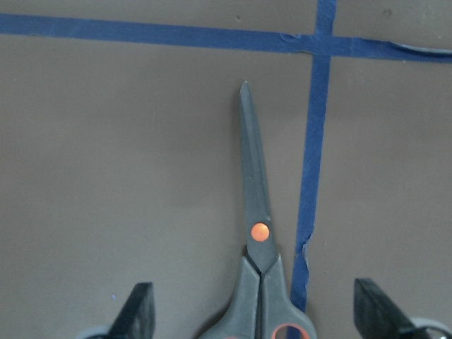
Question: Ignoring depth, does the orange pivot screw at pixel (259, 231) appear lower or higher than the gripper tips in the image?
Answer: Higher.

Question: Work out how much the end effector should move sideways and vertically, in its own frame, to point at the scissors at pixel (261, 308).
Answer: Right by 0.8 centimetres, down by 2.5 centimetres.

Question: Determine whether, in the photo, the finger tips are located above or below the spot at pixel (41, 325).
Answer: Above.

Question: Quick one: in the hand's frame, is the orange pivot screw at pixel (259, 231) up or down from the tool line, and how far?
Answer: Up by 2.2 centimetres.

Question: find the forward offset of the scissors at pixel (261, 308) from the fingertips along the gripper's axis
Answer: 2.7 centimetres.

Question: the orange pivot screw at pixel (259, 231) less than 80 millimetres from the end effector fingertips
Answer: Yes

